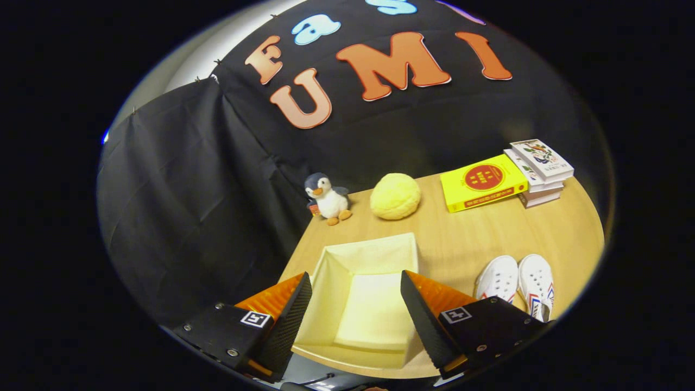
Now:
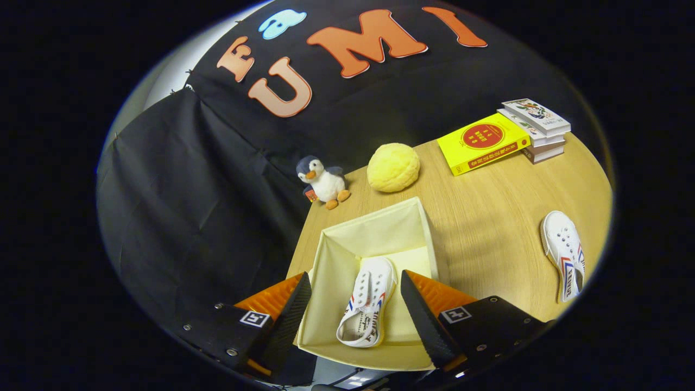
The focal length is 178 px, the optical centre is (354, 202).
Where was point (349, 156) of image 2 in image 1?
[356, 174]
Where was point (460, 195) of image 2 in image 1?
[451, 230]
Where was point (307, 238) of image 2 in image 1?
[304, 248]
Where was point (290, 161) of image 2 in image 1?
[298, 171]
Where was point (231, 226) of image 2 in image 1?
[230, 224]
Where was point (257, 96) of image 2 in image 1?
[278, 102]
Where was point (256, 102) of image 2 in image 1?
[276, 108]
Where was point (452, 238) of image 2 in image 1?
[436, 267]
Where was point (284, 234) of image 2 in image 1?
[280, 239]
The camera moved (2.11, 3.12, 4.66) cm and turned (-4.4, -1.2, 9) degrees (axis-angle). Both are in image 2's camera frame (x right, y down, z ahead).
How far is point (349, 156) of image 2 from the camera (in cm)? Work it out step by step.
Same point in image 1: (356, 174)
Lens distortion: too large to triangulate
Estimated depth ≈ 83.8 cm
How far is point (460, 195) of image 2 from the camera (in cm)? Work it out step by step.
Same point in image 1: (451, 230)
Lens distortion: too large to triangulate
Estimated depth ≈ 39.1 cm
